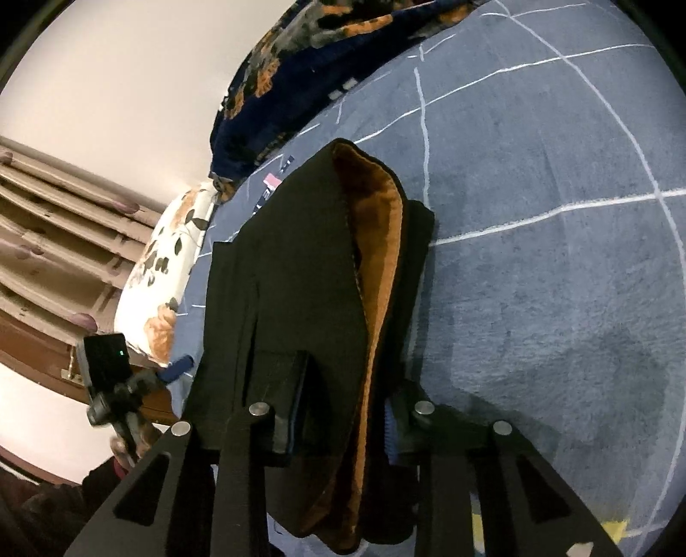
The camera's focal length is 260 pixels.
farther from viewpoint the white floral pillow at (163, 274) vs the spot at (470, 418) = The white floral pillow at (163, 274).
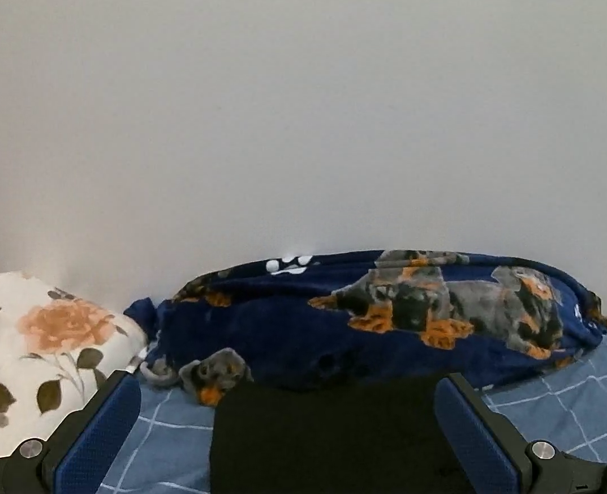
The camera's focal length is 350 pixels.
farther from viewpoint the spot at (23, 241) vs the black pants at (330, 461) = The spot at (23, 241).
